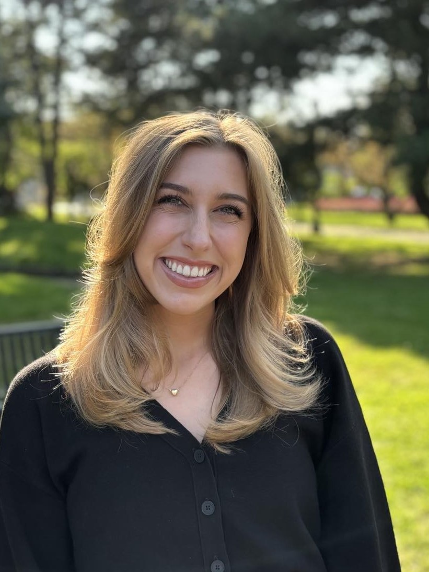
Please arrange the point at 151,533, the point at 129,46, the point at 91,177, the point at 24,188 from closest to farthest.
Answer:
1. the point at 151,533
2. the point at 129,46
3. the point at 91,177
4. the point at 24,188

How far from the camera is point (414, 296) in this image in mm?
11234

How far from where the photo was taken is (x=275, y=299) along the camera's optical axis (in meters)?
1.90

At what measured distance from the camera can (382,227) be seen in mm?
34062

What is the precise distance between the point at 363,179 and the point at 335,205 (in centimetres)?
1670

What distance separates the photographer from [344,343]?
25.3ft

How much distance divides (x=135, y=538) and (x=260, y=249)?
821mm

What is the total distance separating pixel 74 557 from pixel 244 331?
0.73 meters

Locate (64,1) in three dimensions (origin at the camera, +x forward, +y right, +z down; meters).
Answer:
(22.22, -5.16, -9.74)

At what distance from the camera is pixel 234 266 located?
172 centimetres

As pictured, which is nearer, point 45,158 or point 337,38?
point 337,38

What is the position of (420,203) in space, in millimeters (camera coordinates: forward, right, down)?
(16266, 5184, -2080)

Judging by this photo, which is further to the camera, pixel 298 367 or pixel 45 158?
pixel 45 158

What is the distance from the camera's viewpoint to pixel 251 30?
536 inches

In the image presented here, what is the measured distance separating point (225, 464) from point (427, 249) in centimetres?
2011

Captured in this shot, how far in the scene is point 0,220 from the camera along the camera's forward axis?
67.3 ft

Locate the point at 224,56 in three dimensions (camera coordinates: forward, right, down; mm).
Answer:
(14562, 235, -5164)

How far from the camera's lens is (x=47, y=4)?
22672mm

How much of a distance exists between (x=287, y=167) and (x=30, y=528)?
1509 cm

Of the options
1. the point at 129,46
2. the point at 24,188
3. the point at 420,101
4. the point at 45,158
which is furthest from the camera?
the point at 24,188

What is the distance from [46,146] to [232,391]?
30267mm

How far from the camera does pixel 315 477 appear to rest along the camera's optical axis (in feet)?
5.66

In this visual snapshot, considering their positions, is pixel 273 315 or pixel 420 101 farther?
pixel 420 101
